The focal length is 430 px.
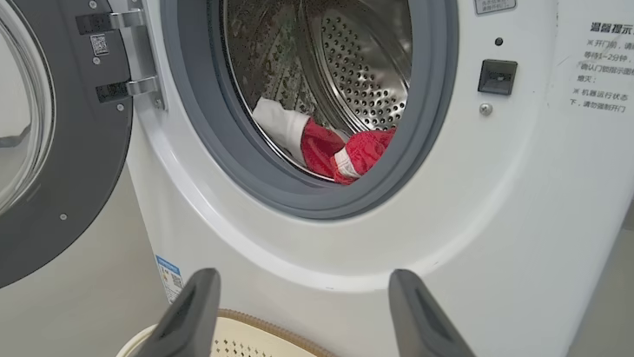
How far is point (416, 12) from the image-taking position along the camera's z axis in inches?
11.87

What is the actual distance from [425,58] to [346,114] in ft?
1.29

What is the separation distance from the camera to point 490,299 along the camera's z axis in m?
0.33

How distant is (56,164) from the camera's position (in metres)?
0.45

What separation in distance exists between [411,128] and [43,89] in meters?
0.36

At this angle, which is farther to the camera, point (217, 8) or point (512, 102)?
point (217, 8)

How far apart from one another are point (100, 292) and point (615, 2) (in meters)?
0.85

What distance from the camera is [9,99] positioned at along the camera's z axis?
386 millimetres

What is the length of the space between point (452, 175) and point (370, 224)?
98 mm

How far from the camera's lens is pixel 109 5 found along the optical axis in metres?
0.45

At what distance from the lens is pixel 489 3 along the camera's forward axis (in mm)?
276

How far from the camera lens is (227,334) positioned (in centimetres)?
54.8

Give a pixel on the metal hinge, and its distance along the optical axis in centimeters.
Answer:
[136,54], 48.0 centimeters

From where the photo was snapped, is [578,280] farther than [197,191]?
No

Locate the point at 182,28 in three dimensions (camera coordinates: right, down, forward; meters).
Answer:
(-0.144, -0.160, 0.455)

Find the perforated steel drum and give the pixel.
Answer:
(356, 65)

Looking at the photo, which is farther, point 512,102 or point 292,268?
point 292,268

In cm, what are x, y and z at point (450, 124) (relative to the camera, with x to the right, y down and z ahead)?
(9.7, -3.9, 32.1)

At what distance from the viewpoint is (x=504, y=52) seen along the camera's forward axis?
281mm
